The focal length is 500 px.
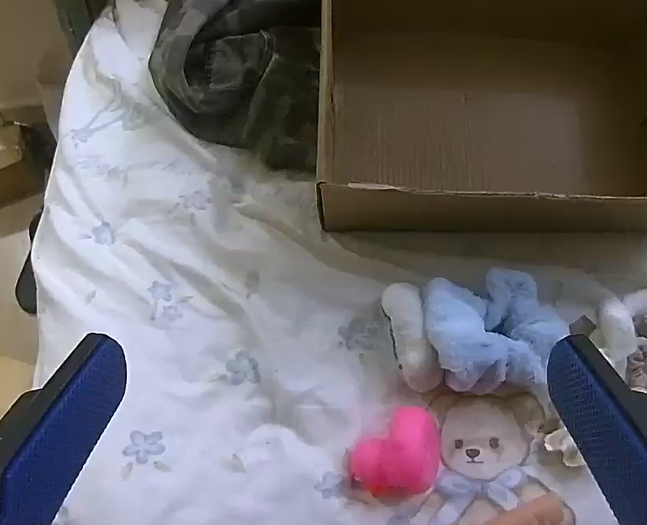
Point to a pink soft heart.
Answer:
(397, 449)

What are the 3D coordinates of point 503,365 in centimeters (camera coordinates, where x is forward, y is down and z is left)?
(25.3, 5.7, -9.5)

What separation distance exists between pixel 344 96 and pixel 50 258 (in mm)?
259

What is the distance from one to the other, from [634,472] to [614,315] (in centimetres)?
22.9

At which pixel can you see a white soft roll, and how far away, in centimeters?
(409, 336), 26.8 centimeters

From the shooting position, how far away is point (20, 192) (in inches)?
36.42

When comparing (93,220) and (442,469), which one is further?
(93,220)

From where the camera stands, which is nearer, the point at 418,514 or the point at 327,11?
the point at 418,514

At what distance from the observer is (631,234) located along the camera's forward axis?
346 millimetres

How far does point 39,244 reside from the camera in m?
0.34

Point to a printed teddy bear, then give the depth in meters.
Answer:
[474, 498], 0.246 meters

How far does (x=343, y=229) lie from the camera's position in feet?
1.12

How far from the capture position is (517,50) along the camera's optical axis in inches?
15.09

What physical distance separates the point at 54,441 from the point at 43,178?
104.4 cm

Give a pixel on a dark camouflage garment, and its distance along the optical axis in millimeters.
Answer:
(238, 52), 372 millimeters

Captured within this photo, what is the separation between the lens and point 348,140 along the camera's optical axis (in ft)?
1.21

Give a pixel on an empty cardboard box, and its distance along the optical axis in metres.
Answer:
(506, 92), 0.375 metres

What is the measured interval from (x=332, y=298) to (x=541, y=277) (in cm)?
14.1

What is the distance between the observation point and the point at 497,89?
377 mm

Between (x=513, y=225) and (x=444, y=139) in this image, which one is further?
(x=444, y=139)

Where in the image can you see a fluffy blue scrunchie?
(494, 328)

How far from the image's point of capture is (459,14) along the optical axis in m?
0.36

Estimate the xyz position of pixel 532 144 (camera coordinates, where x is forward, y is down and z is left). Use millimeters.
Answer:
(365, -91, -167)
